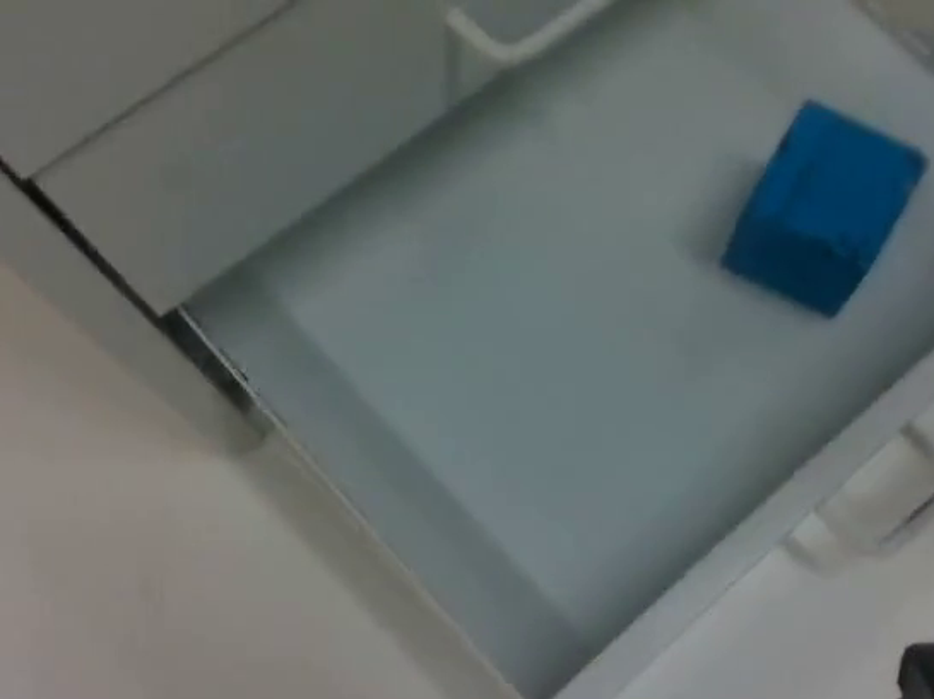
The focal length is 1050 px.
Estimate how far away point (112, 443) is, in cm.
42.8
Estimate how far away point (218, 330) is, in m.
0.408
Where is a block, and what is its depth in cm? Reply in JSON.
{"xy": [825, 205], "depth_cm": 36.4}
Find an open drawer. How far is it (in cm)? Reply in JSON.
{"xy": [565, 443], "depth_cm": 40.2}
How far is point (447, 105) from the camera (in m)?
0.346
